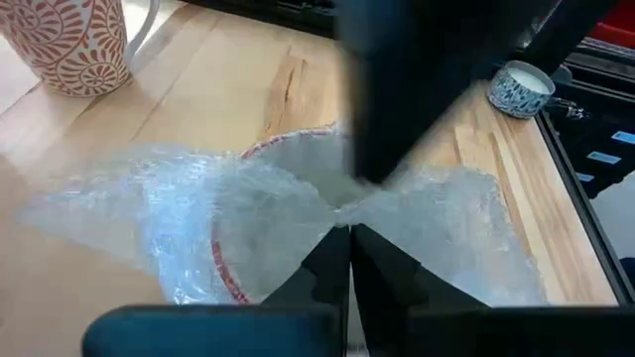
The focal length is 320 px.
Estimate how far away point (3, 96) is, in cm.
24.5
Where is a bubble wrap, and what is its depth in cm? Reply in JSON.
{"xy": [270, 194], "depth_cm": 12.5}
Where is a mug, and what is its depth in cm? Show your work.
Position in the image: (521, 89)
Endpoints: (505, 112), (535, 66)
Size in pixels = √((535 − 505)² + (112 − 66)²) = 55 px
True size ≈ 6.8 cm
Distance from the camera = focal length × true size ÷ size in pixels = 320 × 6.8 ÷ 55 = 39.6 cm
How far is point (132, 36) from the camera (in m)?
0.32
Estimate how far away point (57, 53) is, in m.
0.23
